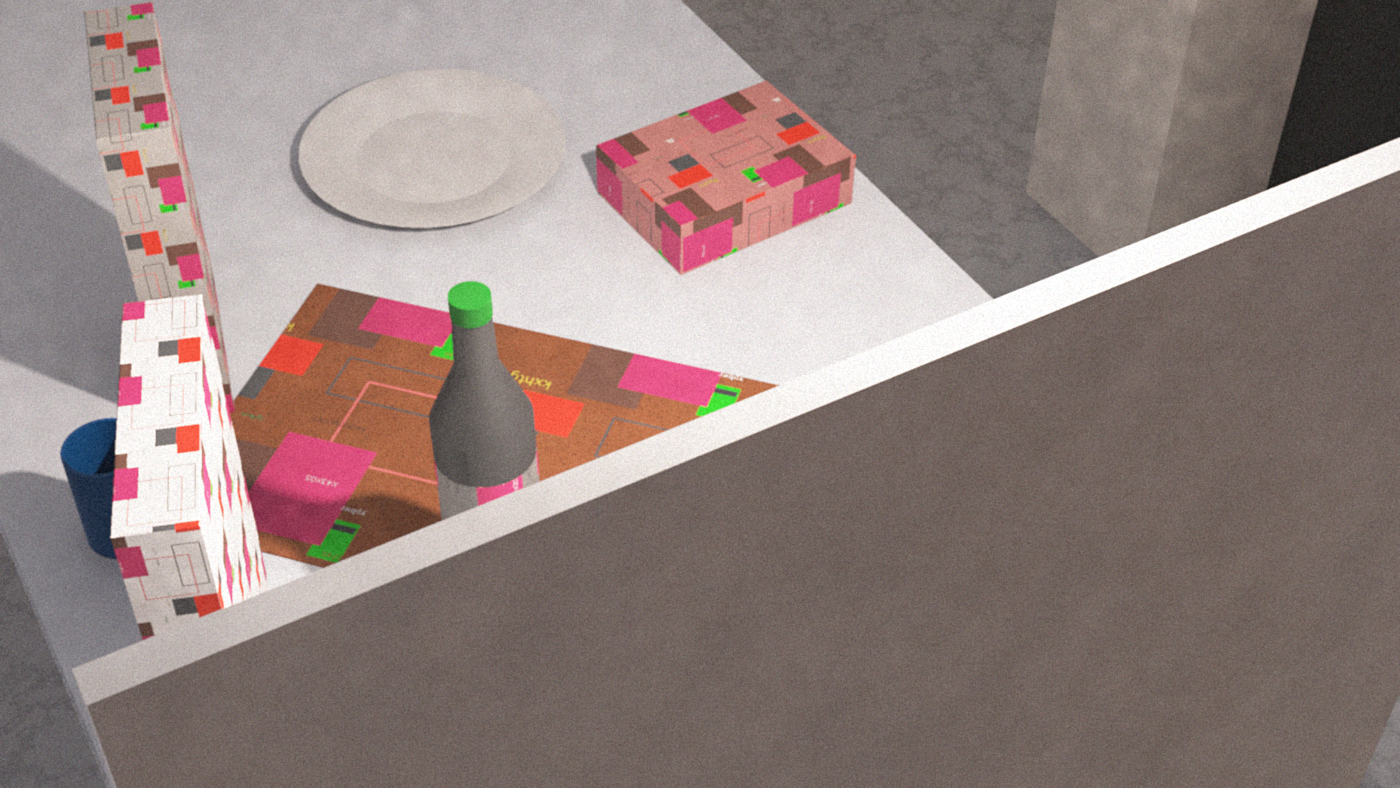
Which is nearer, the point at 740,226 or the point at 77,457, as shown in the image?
the point at 77,457

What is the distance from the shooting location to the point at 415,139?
75.24 inches

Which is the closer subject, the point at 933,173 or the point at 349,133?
the point at 349,133

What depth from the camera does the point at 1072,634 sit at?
1101 mm

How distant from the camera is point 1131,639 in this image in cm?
114.6

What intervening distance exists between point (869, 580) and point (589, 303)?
2.718ft

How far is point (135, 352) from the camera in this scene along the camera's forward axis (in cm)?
124.7

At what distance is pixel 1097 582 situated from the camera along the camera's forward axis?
1077mm

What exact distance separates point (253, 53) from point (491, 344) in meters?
0.865

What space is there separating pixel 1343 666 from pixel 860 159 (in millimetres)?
1971

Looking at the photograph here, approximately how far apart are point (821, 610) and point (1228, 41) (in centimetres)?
199.5

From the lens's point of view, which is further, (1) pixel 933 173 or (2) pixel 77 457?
(1) pixel 933 173

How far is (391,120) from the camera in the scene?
1.934m

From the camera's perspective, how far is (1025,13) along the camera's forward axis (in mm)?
3555

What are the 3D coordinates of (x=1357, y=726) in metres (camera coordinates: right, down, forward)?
(0.505, 0.255, 1.443)

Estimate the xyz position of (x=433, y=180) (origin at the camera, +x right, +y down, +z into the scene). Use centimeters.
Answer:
(-26.4, -21.2, 186.2)

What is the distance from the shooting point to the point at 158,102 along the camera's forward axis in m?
1.443
